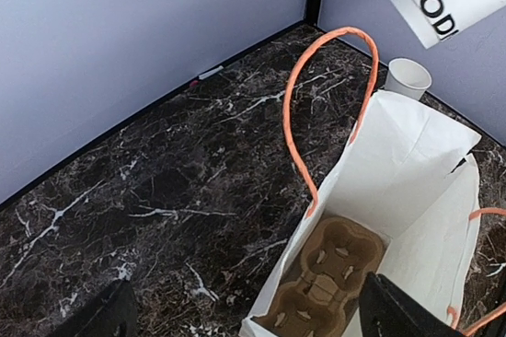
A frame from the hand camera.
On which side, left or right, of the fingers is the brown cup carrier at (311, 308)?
right
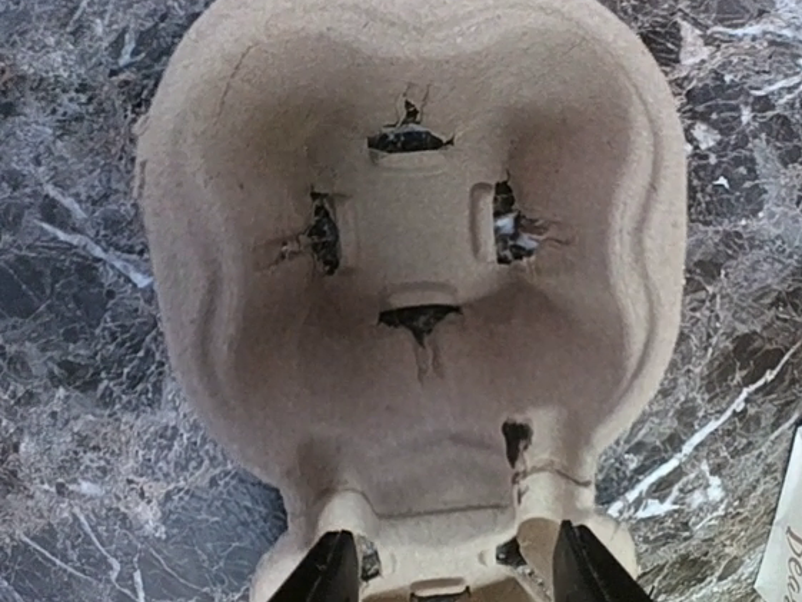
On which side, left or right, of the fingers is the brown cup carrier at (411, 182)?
left
